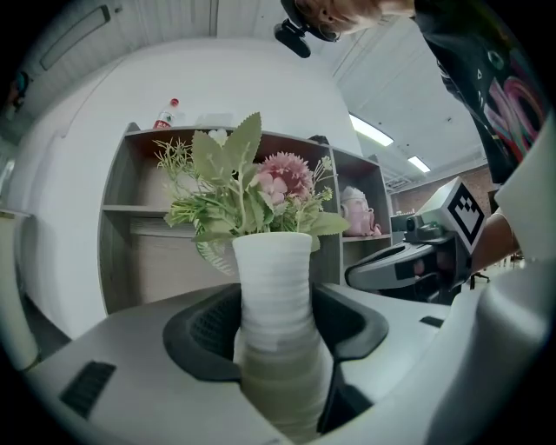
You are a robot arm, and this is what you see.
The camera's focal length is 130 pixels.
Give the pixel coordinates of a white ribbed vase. x=276, y=312
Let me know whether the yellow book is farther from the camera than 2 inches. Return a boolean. yellow book not visible
